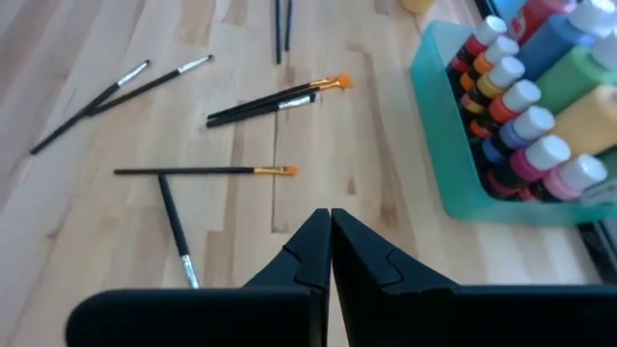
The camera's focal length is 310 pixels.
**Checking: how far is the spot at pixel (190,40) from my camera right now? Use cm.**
38.4 cm

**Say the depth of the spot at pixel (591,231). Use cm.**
35.1 cm

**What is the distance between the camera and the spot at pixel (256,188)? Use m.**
0.307 m

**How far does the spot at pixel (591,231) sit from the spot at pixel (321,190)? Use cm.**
31.4 cm

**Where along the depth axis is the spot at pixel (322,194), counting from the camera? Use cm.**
31.8 cm

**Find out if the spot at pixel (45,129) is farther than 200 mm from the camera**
Yes

